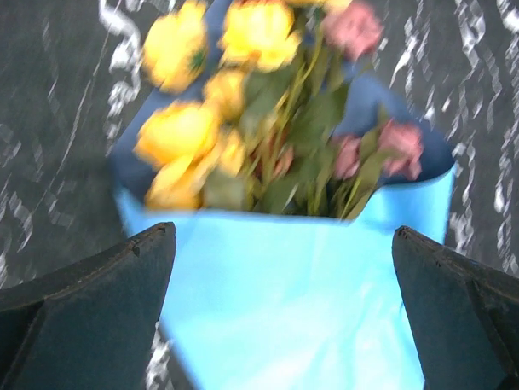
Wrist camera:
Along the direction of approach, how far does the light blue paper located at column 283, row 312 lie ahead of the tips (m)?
0.028 m
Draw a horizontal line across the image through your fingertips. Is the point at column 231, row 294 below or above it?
below
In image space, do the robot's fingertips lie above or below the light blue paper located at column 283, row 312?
above
